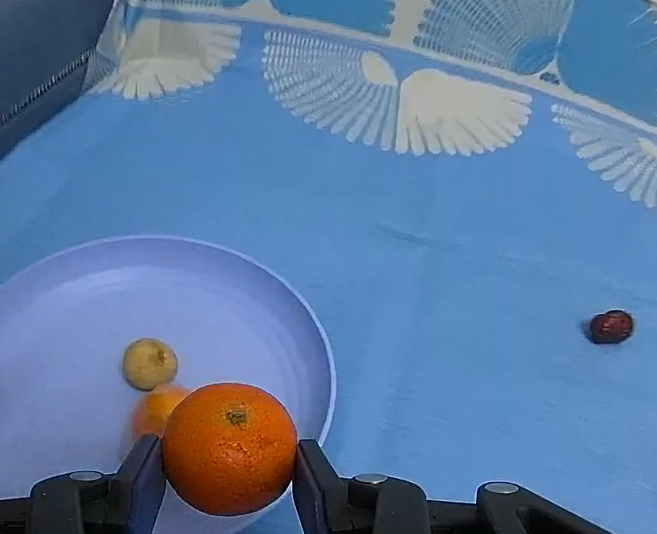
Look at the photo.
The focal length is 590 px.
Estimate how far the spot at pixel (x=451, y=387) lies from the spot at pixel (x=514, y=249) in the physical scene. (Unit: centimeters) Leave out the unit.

13.8

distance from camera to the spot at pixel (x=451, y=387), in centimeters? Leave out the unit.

31.5

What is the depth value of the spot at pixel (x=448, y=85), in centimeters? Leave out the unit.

56.4

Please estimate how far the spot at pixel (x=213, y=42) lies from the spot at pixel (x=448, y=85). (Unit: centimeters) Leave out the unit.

24.4

